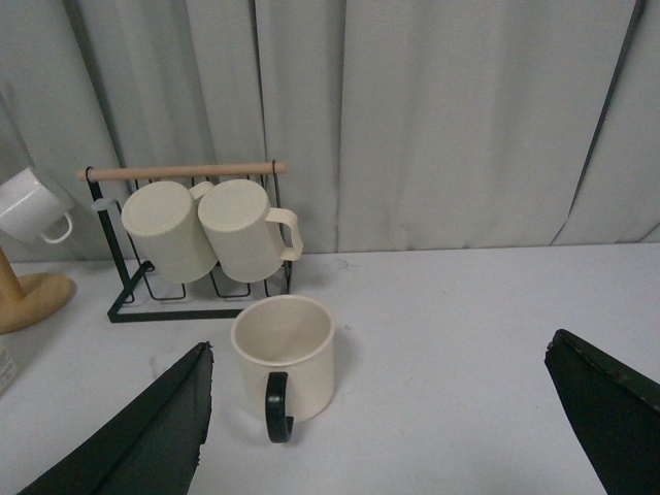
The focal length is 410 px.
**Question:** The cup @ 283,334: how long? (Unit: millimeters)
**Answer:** 119

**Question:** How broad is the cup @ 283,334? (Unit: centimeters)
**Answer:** 7.9

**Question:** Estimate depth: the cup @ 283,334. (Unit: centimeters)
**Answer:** 43.5

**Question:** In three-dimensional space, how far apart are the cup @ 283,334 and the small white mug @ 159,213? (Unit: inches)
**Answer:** 7.0

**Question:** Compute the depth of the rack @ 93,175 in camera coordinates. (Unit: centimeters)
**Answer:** 46.9

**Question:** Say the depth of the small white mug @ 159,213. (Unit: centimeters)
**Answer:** 41.8

